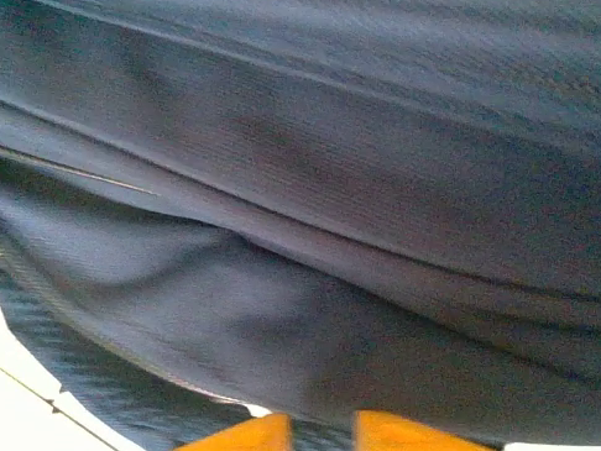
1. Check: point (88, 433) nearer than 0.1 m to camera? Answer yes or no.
no
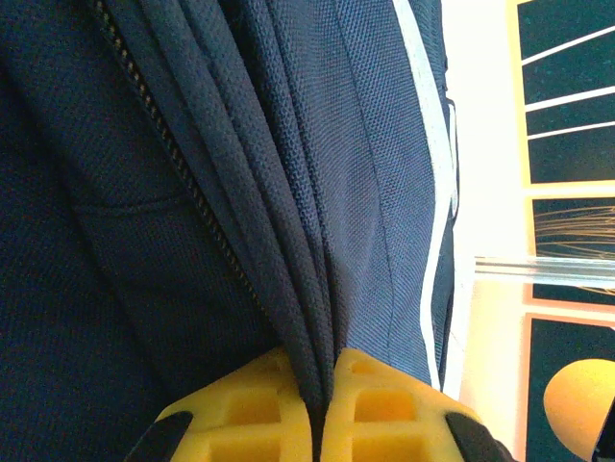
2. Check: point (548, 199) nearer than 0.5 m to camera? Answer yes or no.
no
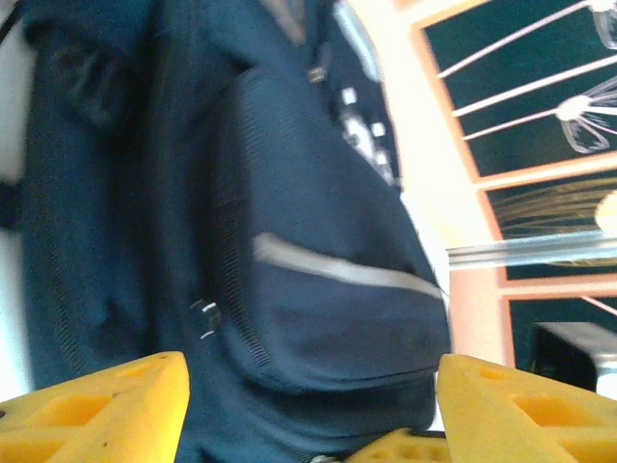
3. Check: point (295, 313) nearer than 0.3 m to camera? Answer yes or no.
yes
